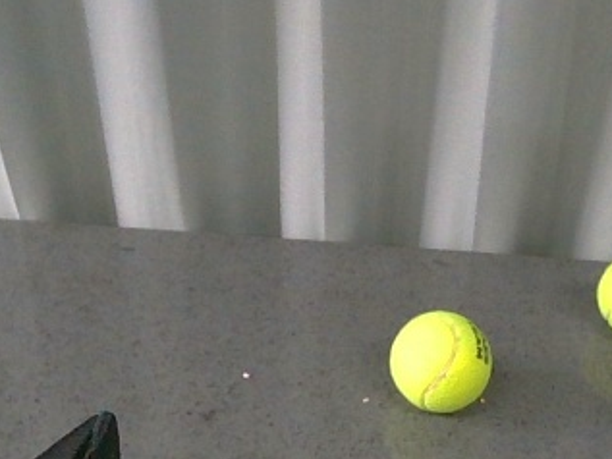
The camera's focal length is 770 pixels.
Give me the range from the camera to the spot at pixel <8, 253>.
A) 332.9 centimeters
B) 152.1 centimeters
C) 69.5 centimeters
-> C
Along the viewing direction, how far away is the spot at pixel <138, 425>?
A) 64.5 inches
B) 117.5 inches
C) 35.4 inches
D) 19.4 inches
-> D
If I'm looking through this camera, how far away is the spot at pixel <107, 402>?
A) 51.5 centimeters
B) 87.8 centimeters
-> A
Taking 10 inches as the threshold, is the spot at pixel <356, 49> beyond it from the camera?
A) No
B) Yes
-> B
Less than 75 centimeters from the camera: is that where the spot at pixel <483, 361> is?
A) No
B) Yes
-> B
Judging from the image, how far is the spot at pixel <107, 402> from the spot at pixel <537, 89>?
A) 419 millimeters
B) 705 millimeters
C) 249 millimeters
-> A
